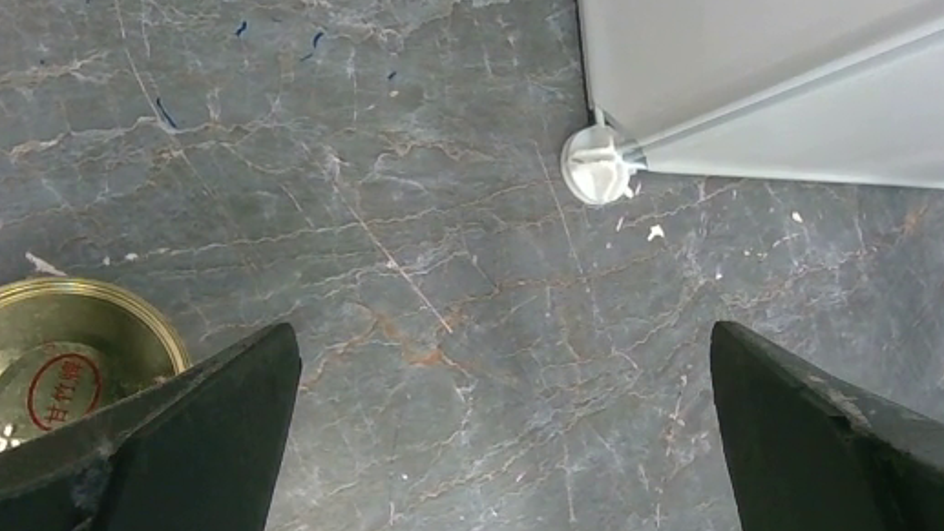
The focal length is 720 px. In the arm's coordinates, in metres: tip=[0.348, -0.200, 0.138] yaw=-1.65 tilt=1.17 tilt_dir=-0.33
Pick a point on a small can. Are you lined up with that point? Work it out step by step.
Small can: pixel (39, 353)
Going straight down, the gripper lands at: (320, 368)
Error right in the picture ≈ -0.084 m
Error up in the picture ≈ -0.001 m
Picture right, in the arm's axes = (cos(yaw), sin(yaw)) = (cos(-1.65), sin(-1.65)) = (-0.079, -0.997)
Picture up, in the arm's axes = (-sin(yaw), cos(yaw)) = (0.997, -0.079)
Move = error right × picture right + error up × picture up = -0.084 × (-0.079, -0.997) + (-0.001) × (0.997, -0.079) = (0.006, 0.084) m
Target = tip + move = (0.348, -0.200) + (0.006, 0.084) = (0.354, -0.116) m
Distance to move = √(0.006² + 0.084²) = 0.084 m
Lined up (within 0.02 m)? 0.084 ≥ 0.02, so no
